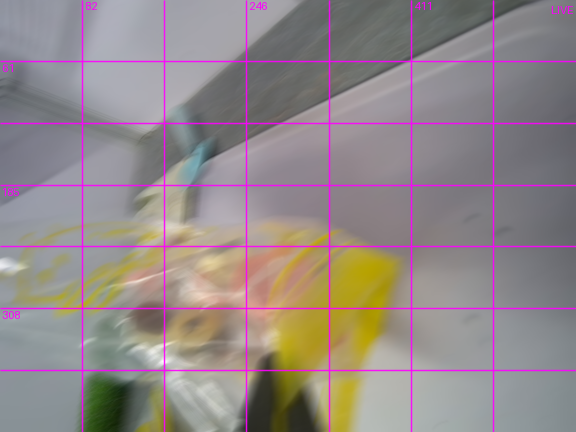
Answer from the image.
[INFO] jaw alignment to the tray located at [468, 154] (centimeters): right 11 / up 5
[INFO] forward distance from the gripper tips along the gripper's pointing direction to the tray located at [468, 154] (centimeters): 9
